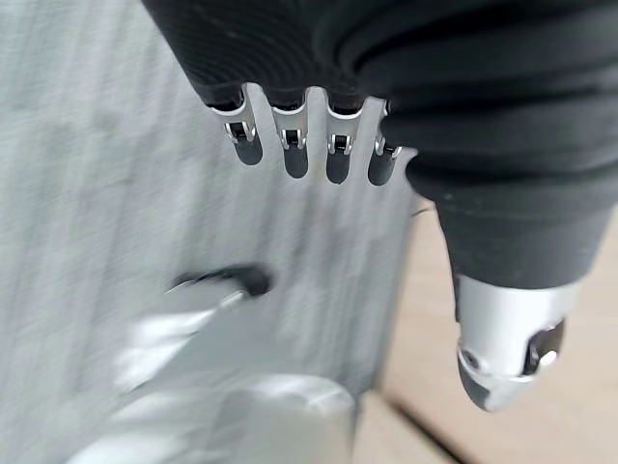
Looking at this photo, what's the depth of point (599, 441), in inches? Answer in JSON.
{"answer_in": 13.1}

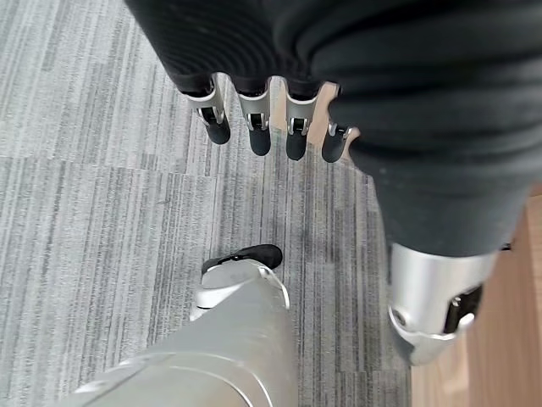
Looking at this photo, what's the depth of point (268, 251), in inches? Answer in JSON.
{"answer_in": 24.2}

